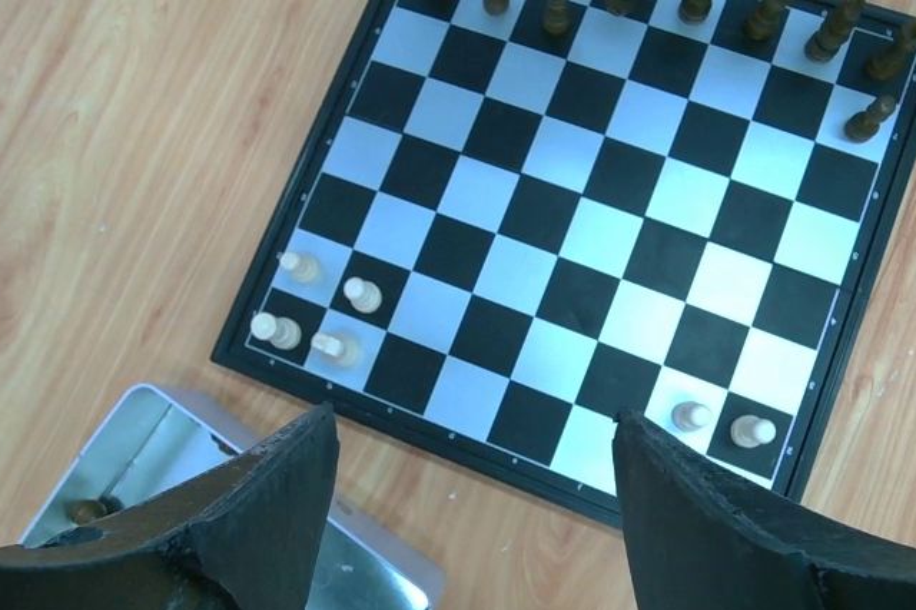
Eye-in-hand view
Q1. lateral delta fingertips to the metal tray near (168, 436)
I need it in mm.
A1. For the metal tray near (168, 436): 179 millimetres to the left.

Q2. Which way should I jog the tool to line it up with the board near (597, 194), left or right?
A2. My answer: right.

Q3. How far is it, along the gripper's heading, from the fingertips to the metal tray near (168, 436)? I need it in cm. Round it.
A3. Close to 10 centimetres.

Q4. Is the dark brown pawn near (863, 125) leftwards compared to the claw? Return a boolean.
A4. False

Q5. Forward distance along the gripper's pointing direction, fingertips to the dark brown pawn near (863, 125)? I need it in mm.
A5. The dark brown pawn near (863, 125): 213 millimetres.

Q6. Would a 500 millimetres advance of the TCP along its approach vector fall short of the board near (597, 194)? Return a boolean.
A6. False

